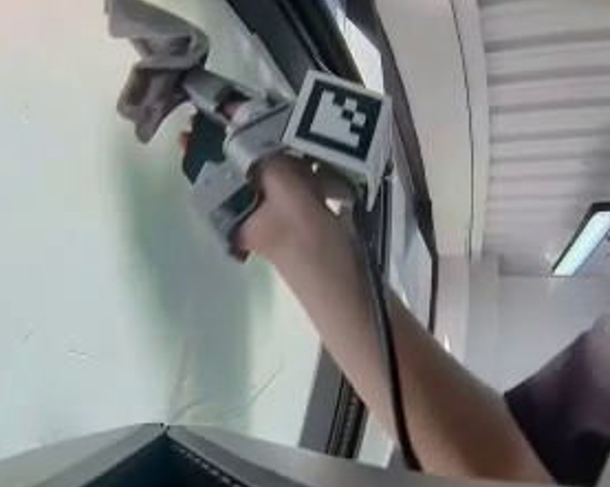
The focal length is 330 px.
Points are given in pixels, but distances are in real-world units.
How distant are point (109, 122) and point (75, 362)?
0.671 ft

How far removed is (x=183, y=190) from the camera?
323 millimetres

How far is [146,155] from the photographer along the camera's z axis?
27.7 cm

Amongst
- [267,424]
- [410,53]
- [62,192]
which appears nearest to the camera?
[62,192]

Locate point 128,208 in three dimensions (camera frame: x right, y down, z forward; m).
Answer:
(-0.146, -0.033, 0.256)

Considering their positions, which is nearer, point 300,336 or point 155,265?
point 155,265

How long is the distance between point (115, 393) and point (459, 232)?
10.428 ft

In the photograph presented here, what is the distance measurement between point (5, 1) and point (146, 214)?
0.710 feet

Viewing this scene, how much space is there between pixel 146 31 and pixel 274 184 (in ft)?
0.588

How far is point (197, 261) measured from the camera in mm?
340

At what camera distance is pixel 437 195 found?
2547 mm

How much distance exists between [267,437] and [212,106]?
47.7 centimetres

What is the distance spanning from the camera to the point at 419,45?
1463mm

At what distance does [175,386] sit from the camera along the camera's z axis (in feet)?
0.991

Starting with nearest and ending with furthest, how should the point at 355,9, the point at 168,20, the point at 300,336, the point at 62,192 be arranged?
the point at 62,192 → the point at 168,20 → the point at 300,336 → the point at 355,9

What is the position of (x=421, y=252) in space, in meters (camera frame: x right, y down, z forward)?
(0.830, 0.057, 2.532)

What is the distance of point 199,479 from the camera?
7.7cm

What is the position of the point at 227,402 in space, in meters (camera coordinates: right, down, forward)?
(-0.085, 0.200, 0.390)

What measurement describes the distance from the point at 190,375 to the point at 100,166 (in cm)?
23.3

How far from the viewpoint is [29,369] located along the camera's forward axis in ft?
0.535

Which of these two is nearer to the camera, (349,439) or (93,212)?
(93,212)

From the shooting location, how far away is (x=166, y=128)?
0.995ft

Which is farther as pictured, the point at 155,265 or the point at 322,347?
the point at 322,347
